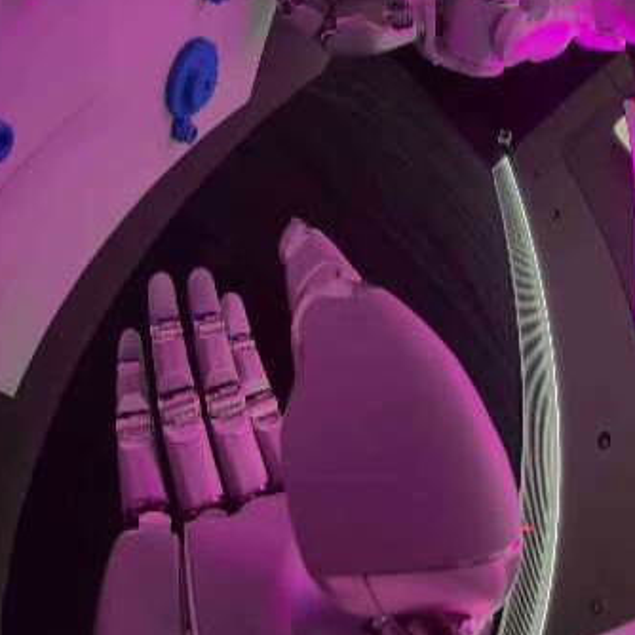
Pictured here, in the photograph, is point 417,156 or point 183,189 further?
point 417,156

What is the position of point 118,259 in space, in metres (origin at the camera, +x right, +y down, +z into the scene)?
(-0.219, -0.055, 0.231)

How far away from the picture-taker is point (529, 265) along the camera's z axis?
1.390 meters

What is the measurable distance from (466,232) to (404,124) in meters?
0.715

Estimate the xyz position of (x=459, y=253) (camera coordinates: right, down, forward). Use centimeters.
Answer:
(73.9, -27.5, 121.5)

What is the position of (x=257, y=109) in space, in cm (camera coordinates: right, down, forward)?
(-10.5, -30.1, 39.9)

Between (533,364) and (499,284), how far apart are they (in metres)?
0.442

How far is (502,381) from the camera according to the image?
1.048 metres

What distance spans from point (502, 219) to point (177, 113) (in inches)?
94.84

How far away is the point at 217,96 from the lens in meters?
0.238

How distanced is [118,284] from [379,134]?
1.407m

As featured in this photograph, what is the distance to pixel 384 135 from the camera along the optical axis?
1293mm

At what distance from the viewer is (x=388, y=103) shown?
152.4 cm

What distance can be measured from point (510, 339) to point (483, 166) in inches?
66.95

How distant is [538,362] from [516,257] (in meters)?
0.730

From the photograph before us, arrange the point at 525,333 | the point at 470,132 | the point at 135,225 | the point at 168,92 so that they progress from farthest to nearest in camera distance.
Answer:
the point at 470,132 > the point at 525,333 > the point at 135,225 > the point at 168,92

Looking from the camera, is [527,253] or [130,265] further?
[527,253]

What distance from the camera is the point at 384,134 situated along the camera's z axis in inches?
51.25

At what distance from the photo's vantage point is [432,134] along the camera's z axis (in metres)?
1.693

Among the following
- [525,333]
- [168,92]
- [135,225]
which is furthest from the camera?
[525,333]

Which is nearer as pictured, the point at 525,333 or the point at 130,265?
the point at 130,265

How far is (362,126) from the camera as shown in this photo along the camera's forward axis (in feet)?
3.985

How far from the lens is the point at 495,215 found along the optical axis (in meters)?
1.735
